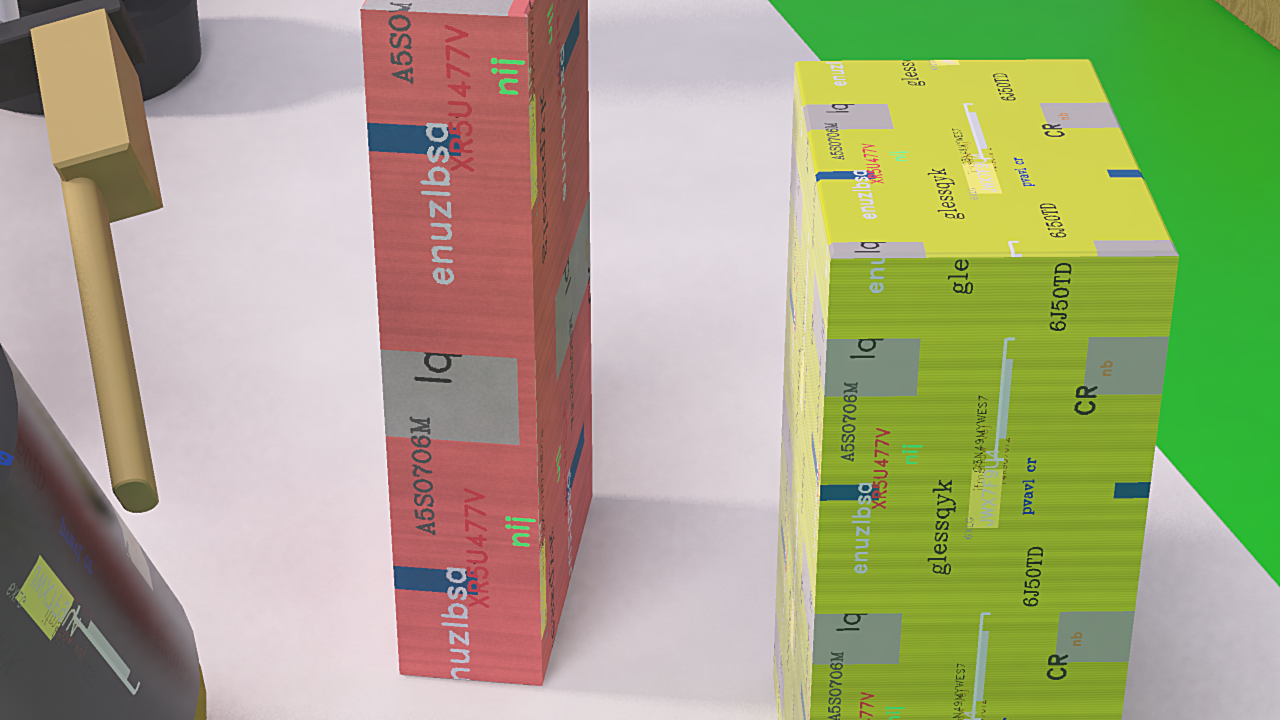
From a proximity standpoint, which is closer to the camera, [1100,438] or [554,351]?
[1100,438]

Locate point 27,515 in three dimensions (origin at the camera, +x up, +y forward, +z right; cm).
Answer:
(-2.9, 45.3, -11.3)

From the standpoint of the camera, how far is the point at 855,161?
50.0cm

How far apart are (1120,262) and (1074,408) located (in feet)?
0.108

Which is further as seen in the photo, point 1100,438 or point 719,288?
point 719,288

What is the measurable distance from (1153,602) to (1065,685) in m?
0.153

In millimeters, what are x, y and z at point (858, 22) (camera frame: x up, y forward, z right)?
(380, 2759, 246)

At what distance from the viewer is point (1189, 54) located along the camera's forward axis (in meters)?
2.680

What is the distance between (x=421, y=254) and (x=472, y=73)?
4.8 cm

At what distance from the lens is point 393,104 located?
1.807 feet

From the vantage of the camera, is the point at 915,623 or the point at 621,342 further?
the point at 621,342

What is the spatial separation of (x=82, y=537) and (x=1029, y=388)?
7.39 inches

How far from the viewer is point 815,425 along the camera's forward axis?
500mm

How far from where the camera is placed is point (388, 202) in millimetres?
563

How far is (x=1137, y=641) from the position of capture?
64.5 cm

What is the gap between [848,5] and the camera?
2804 mm

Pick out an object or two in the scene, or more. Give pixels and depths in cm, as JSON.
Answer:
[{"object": "box", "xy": [482, 321], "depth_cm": 57.6}]

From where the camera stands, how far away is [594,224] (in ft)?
2.812
